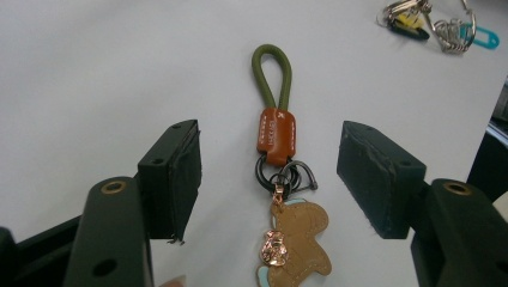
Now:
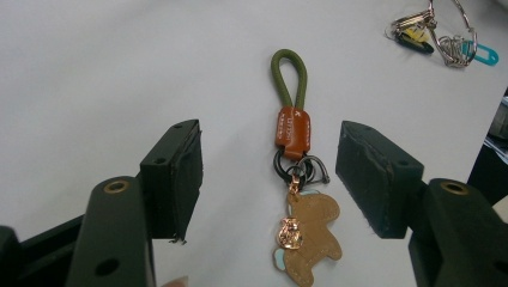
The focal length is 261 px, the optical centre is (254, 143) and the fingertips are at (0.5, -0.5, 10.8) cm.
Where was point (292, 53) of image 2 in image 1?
[275, 48]
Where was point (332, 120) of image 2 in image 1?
[320, 119]
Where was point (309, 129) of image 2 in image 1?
[294, 132]
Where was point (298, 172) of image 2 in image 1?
[283, 180]
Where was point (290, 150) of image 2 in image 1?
[273, 155]
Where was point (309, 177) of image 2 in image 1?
[294, 185]
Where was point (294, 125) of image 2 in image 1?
[277, 128]
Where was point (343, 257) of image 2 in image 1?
[332, 272]
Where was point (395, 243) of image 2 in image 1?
[395, 246]
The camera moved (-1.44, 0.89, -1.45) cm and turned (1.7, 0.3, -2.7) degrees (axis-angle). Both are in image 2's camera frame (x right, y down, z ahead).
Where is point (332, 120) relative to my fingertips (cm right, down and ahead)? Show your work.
In image 1: (320, 119)
Lens distortion: small
With the camera's turn undone = (320, 119) rotated by (-1.7, -0.3, 2.7) degrees = (319, 130)
Disparity in x = 319 − 332 = -13 px
Pixels from centre = 319 − 254 = 65 px
Depth = (focal length × move right − pixels from centre × move ahead) / disparity = (261 × (-1.44) − 65 × (-1.45)) / (-13) = (-375.84 − (-94.25)) / (-13) = -281.59 / (-13) = 21.7 cm
Right of the camera = (x − centre x) × depth / focal length = (332 − 254) × 21.7 / 261 = 6.5 cm
Down from the camera = (y − centre y) × depth / focal length = (120 − 143) × 21.7 / 261 = -1.9 cm
From the fingertips = (right, down, depth) − fingertips = (6.5, -1.9, 21.7) − (0.5, -0.5, 10.8) = (6.0, -1.4, 10.9) cm
Would the fingertips close on that exact spot? no
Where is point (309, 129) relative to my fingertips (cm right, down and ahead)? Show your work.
In image 1: (294, 132)
Lens distortion: small
With the camera's turn undone = (294, 132) rotated by (-1.7, -0.3, 2.7) degrees = (293, 142)
Disparity in x = 293 − 309 = -16 px
Pixels from centre = 293 − 254 = 39 px
Depth = (focal length × move right − pixels from centre × move ahead) / disparity = (261 × (-1.44) − 39 × (-1.45)) / (-16) = (-375.84 − (-56.55)) / (-16) = -319.29 / (-16) = 20.0 cm
Right of the camera = (x − centre x) × depth / focal length = (309 − 254) × 20.0 / 261 = 4.2 cm
Down from the camera = (y − centre y) × depth / focal length = (129 − 143) × 20.0 / 261 = -1.1 cm
From the fingertips = (right, down, depth) − fingertips = (4.2, -1.1, 20.0) − (0.5, -0.5, 10.8) = (3.7, -0.6, 9.2) cm
Would the fingertips close on that exact spot? no
